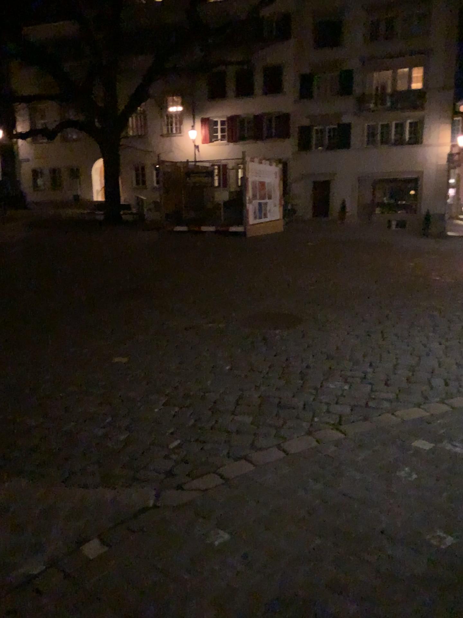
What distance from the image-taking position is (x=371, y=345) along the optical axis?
15.3 ft

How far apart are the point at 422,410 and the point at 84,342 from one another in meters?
3.13

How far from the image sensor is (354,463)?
269 cm

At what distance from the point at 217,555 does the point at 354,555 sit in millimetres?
542

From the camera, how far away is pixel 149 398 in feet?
12.0

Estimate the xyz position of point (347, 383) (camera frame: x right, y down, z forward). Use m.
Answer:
(0.87, 0.61, 3.80)

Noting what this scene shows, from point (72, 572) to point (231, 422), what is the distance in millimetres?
1452

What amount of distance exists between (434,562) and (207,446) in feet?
4.51

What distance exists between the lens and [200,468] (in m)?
2.72

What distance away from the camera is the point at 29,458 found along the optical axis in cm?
284

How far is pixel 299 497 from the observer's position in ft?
7.90

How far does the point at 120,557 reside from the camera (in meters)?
2.04

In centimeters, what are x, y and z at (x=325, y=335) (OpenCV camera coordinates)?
(93, 33, 499)

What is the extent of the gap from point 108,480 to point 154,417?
76 centimetres

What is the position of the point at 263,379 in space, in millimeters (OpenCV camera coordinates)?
(252, 597, 3961)

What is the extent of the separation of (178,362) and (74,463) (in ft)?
5.47

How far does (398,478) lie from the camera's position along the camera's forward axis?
252cm

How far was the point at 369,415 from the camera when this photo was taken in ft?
10.7
